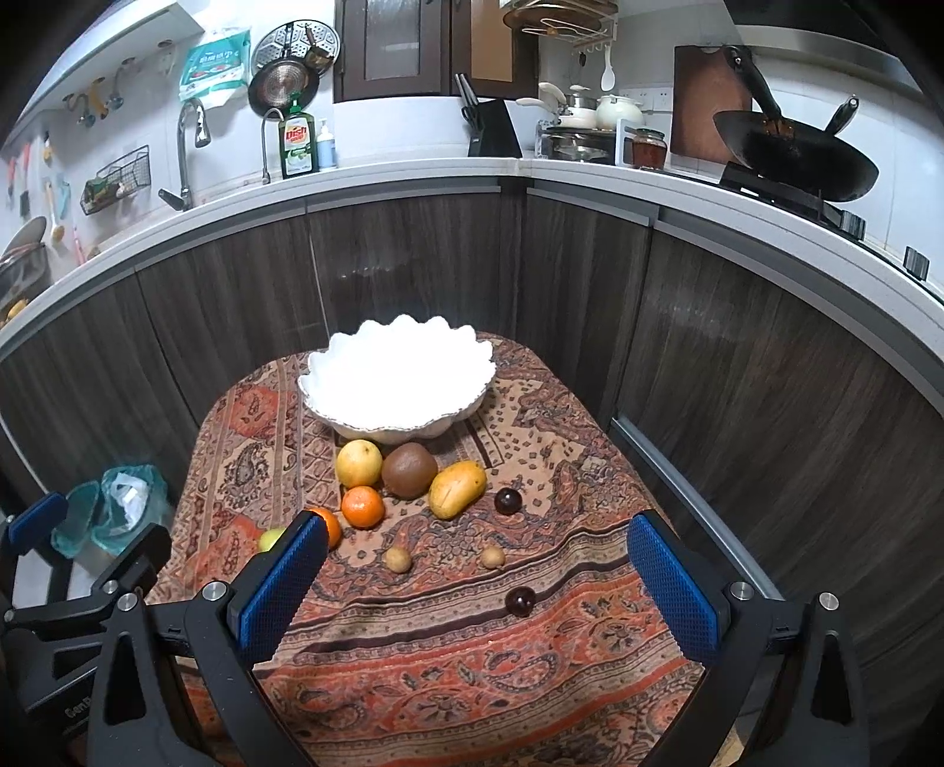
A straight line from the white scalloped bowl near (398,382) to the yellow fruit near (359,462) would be 212 mm long.
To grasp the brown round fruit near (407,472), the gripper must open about 63 mm.
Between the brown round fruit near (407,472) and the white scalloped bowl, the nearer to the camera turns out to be the brown round fruit.
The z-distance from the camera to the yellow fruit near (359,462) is 377 mm.
